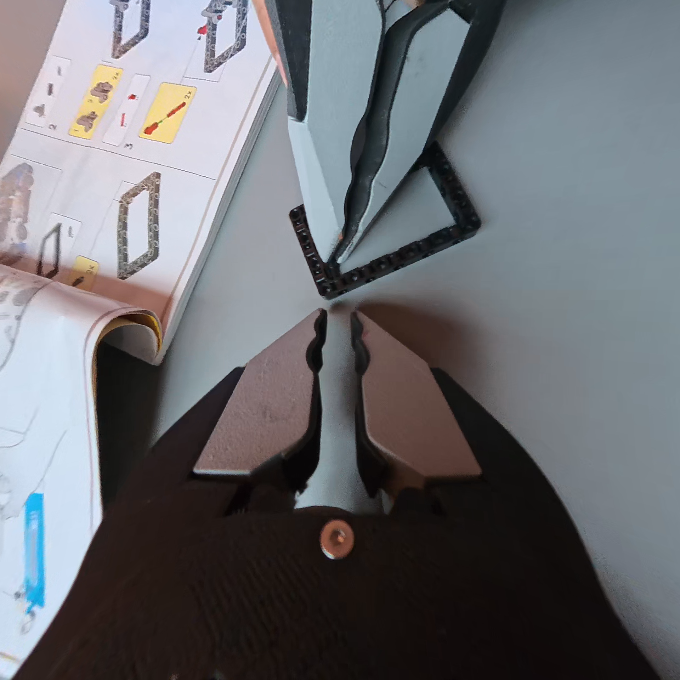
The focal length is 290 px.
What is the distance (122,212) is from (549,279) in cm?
25.6

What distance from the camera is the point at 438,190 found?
154 mm

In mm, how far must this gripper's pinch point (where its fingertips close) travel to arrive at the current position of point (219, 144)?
135

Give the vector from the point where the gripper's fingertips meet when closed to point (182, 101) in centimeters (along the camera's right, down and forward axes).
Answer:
(-10.5, -14.4, 3.8)

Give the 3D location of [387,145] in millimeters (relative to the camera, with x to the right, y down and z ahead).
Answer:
(20, -82, 120)

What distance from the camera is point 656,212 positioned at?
0.13 m

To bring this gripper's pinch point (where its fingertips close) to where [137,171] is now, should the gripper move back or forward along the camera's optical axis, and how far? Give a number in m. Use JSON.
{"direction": "forward", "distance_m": 0.038}

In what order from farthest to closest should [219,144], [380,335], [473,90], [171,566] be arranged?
[219,144] > [473,90] > [380,335] > [171,566]

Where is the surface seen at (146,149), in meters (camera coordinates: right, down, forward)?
(-0.130, -0.128, 0.191)

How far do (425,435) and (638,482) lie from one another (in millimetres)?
122

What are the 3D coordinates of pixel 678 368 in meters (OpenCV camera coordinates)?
(0.147, 0.013, 0.124)

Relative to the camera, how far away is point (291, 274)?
166 millimetres

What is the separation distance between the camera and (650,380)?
0.411 ft

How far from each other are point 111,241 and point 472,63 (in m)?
0.22

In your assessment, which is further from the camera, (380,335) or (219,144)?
(219,144)

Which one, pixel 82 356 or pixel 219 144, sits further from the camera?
pixel 219 144

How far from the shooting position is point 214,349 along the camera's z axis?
169mm

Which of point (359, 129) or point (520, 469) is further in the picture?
point (359, 129)

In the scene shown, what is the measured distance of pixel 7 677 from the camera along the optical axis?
0.17m

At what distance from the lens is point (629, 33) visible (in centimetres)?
14.4

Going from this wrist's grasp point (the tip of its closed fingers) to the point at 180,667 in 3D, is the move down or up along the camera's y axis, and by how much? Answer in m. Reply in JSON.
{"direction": "down", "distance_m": 0.058}

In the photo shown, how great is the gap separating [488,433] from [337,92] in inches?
4.76

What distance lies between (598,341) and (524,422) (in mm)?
50

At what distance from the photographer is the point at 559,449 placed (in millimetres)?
129

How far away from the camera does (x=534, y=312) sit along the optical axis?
5.43 inches

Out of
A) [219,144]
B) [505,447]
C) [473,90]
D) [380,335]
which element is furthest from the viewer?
[219,144]

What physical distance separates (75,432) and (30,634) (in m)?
0.14
